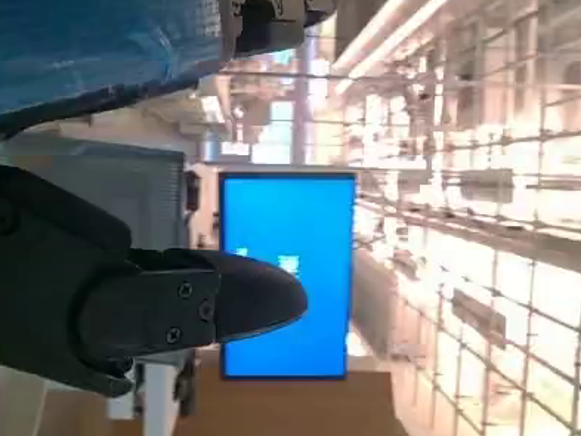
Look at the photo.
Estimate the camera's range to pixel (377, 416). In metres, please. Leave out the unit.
3.9
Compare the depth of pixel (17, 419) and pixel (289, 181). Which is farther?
pixel (289, 181)
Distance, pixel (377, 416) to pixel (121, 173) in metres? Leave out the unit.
3.3
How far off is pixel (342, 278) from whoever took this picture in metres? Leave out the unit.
1.5
